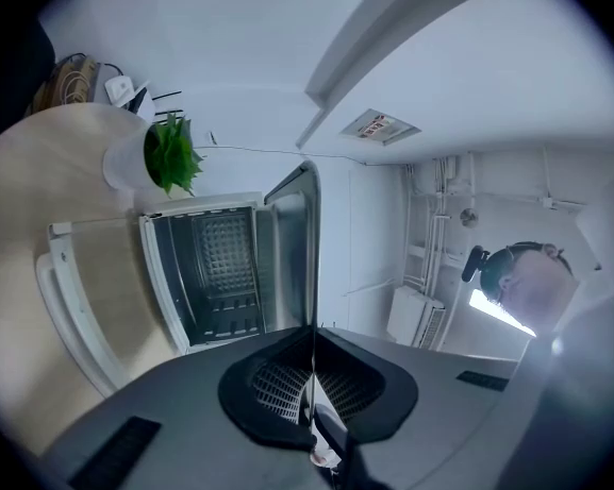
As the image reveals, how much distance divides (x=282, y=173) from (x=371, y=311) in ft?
7.835

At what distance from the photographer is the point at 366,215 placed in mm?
2029

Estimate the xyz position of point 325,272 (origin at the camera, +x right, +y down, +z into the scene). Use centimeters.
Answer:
(22.7, 35.0, 199.1)

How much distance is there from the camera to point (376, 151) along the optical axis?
1.529 metres

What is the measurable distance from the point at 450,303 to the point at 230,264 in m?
2.706

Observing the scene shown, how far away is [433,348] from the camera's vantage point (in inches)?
69.40

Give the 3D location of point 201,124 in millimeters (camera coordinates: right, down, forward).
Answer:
(-782, -882, 898)

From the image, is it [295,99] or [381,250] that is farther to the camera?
[381,250]

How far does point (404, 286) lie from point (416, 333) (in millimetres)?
744

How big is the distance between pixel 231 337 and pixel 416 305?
2.331 meters

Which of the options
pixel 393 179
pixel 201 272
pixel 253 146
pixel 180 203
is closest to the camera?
pixel 180 203

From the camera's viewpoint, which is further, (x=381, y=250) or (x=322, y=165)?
(x=381, y=250)

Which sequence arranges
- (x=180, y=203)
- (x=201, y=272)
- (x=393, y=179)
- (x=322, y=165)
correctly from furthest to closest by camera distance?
(x=393, y=179)
(x=322, y=165)
(x=201, y=272)
(x=180, y=203)

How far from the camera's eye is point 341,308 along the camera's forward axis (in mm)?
2177

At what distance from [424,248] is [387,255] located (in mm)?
548

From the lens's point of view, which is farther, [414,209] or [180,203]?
[414,209]

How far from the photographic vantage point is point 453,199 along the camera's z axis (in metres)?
1.474

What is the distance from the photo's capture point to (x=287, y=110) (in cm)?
90.7

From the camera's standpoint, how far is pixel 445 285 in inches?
71.26

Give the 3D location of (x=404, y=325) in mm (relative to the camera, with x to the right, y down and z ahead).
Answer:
(1458, 1221, 2018)

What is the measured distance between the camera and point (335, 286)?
207.9 cm

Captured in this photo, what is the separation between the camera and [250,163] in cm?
140.7

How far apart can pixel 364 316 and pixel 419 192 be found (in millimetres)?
2038
